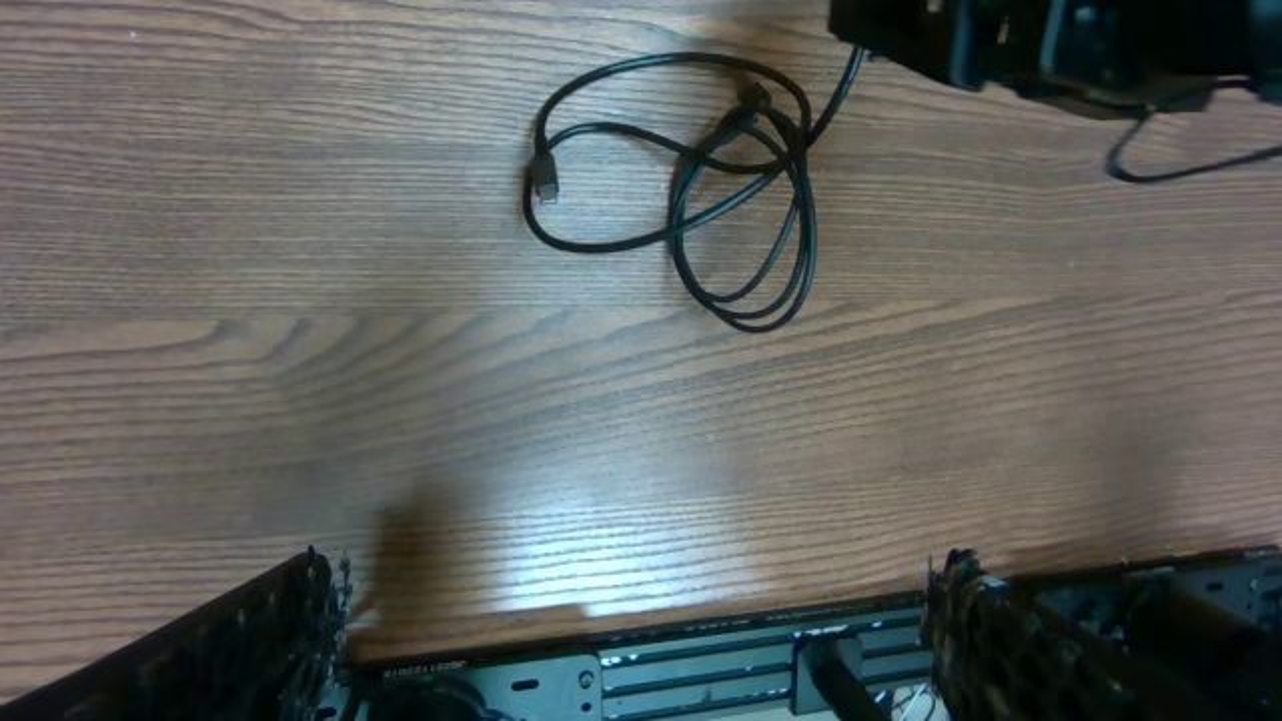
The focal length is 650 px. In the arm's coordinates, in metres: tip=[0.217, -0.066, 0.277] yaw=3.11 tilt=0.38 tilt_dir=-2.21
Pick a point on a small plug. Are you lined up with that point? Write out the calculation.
Small plug: pixel (541, 163)
Spot straight below the gripper: (531, 346)
Gap right in the picture ≈ 0.007 m
Gap up in the picture ≈ 0.101 m
Picture right, in the arm's axes = (cos(yaw), sin(yaw)) = (cos(3.11), sin(3.11)) = (-1.000, 0.032)
Picture up, in the arm's axes = (-sin(yaw), cos(yaw)) = (-0.032, -1.000)
Move = gap right × picture right + gap up × picture up = 0.007 × (-1.000, 0.032) + 0.101 × (-0.032, -1.000) = (-0.010, -0.101) m
Goal = tip + move = (0.217, -0.066) + (-0.010, -0.101) = (0.207, -0.167) m
Distance to move = √((-0.010)² + (-0.101)²) = 0.101 m
Lined up (within 0.02 m)? 0.101 ≥ 0.02, so no
